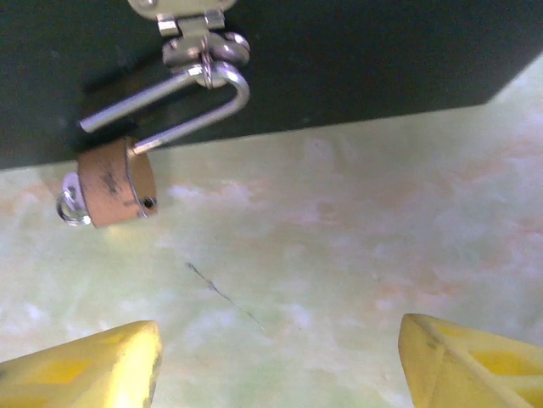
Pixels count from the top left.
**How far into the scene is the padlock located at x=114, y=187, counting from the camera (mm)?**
Around 117 mm.

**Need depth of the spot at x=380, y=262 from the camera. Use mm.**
Maybe 130 mm.

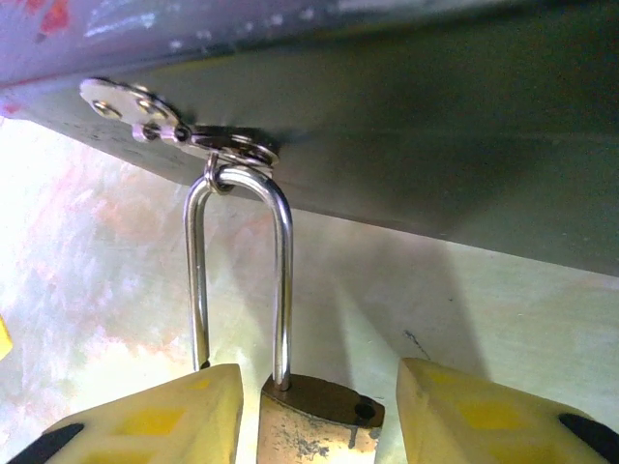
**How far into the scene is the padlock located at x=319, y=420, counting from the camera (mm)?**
Around 81 mm.

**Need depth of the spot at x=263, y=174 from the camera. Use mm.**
Maybe 72 mm.

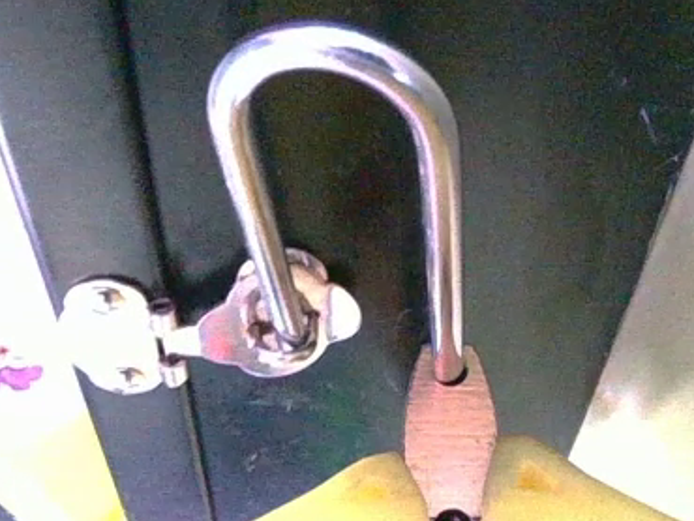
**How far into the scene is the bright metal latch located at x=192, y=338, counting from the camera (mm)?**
Around 105 mm.

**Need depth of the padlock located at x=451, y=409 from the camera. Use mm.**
Maybe 93 mm.

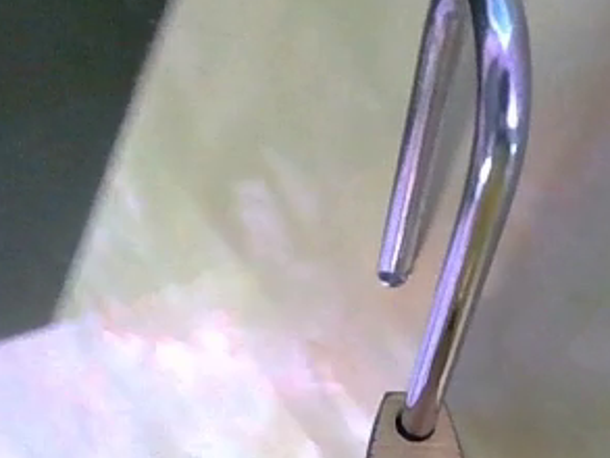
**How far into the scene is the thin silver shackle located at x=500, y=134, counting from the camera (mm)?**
Around 69 mm.

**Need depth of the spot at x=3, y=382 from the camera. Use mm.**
Maybe 329 mm.

